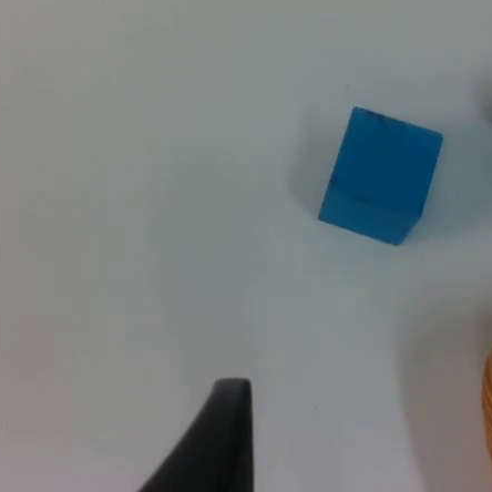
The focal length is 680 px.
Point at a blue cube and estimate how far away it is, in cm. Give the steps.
Pixel: (383, 170)
Endpoints: (363, 233), (400, 121)
Size in the image = sqrt((400 - 363)**2 + (233 - 121)**2) = 118 px
Actual size ~ 6.5 cm
Depth = focal length * actual size / size in the image = 680 * 6.5 / 118 = 37.5 cm
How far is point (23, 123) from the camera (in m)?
0.404
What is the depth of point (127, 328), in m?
0.363
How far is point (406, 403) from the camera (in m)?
0.354
